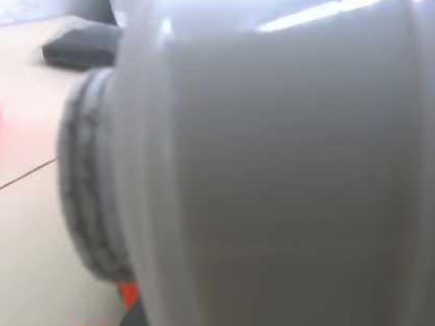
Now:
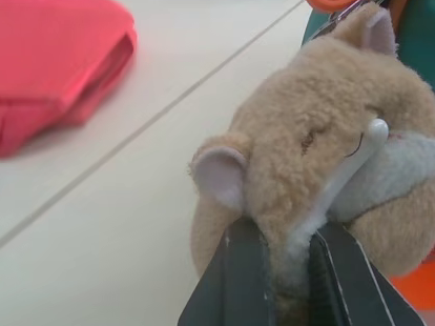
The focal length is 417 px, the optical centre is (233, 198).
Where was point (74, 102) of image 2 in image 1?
out of view
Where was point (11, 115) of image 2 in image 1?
out of view
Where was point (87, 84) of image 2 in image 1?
out of view
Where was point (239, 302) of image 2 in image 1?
on the gripper
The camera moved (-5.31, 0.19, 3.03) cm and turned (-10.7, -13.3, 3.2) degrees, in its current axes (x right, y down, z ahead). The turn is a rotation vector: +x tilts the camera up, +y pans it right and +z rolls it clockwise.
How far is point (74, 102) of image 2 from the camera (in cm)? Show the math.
Match in image 1: out of view, so can't triangulate
Estimated depth ≈ 32.7 cm
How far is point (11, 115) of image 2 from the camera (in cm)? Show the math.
Match in image 1: out of view, so can't triangulate
Estimated depth ≈ 32.5 cm
